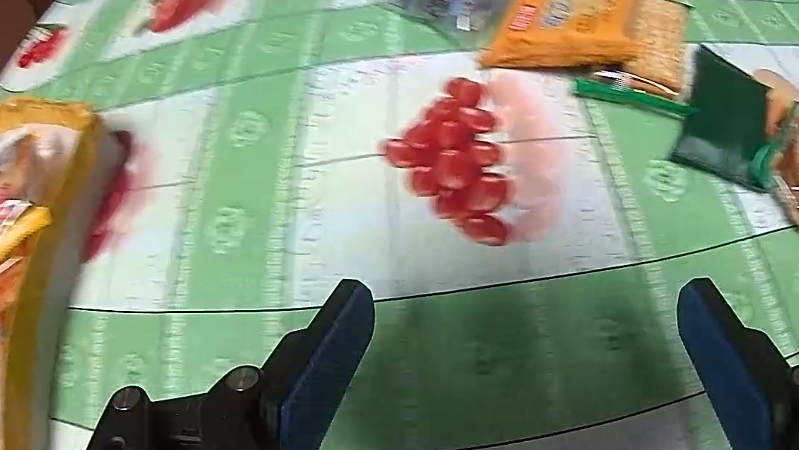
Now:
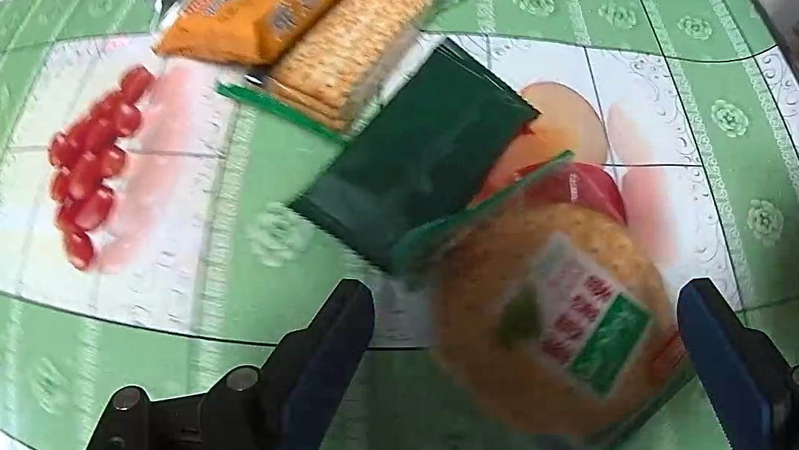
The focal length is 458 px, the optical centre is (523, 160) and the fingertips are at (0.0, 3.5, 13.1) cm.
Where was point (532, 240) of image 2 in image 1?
out of view
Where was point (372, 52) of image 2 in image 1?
[678, 54]
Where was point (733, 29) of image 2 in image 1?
out of view
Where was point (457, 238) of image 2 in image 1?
[777, 156]
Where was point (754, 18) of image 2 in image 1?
out of view
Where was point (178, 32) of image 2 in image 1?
[511, 45]
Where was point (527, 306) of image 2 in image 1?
out of view
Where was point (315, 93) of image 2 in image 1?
[662, 81]
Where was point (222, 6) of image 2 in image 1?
[562, 21]
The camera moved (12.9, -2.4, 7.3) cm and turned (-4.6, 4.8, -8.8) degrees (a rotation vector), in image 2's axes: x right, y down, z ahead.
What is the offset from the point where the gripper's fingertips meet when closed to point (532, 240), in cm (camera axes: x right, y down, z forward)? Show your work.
Same point in image 1: out of view, so can't triangulate
Estimated depth ≈ 13.4 cm
Right of the camera = (x - centre x) · depth / focal length = (532 - 523) · 13.4 / 458 = 0.3 cm
Down from the camera = (y - centre y) · depth / focal length = (240 - 160) · 13.4 / 458 = 2.3 cm
Offset = (right, down, depth) - fingertips = (0.3, 2.3, 13.4) - (0.0, 3.5, 13.1) = (0.3, -1.2, 0.3) cm
Between the fingers? maybe
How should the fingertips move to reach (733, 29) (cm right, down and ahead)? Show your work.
Same point in image 1: out of view, so can't triangulate
Estimated depth ≈ 24.6 cm
Right of the camera ≈ 12.6 cm
Down from the camera ≈ -7.9 cm
Offset = (right, down, depth) - fingertips = (12.6, -7.9, 24.6) - (0.0, 3.5, 13.1) = (12.6, -11.4, 11.5) cm
Between the fingers? no
